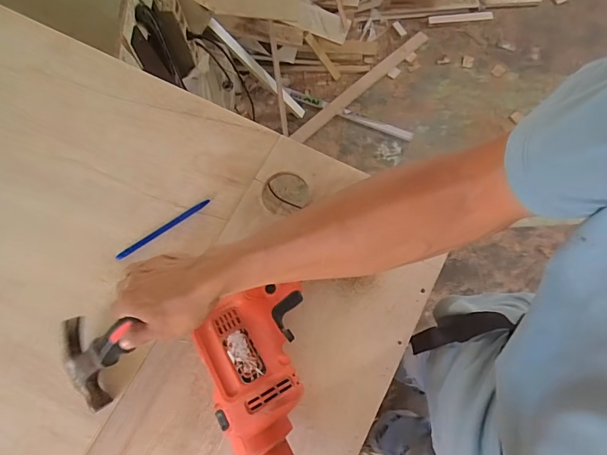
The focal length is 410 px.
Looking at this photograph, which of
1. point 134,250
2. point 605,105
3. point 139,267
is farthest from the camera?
point 134,250

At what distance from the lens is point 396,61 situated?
153.3 centimetres

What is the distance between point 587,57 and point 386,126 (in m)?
0.819

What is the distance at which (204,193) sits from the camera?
1.789 ft

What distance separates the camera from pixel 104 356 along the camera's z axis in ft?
1.465

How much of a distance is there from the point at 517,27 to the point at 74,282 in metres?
1.714

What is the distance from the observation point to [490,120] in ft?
4.727

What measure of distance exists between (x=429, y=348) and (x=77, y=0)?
796mm

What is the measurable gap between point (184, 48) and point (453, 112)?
93.8cm

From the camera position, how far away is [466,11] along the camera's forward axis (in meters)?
1.585

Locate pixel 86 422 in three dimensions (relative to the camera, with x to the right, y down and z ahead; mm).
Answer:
(-249, 224, 469)

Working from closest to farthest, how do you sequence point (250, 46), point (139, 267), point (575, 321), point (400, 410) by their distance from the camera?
point (575, 321) < point (139, 267) < point (400, 410) < point (250, 46)

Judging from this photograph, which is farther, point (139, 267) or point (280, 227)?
point (139, 267)

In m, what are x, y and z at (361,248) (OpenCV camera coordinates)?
(0.048, 0.017, 0.341)

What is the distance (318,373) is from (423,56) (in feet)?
4.623

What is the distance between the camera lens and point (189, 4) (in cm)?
108.9

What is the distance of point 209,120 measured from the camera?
1.895ft

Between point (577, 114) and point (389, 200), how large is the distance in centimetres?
13.1

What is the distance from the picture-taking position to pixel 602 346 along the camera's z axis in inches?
11.12

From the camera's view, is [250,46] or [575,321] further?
[250,46]

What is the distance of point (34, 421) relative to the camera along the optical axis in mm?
470

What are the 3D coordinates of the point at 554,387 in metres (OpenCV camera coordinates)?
(0.188, 0.120, 0.306)

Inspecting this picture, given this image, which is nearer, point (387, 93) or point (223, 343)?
point (223, 343)
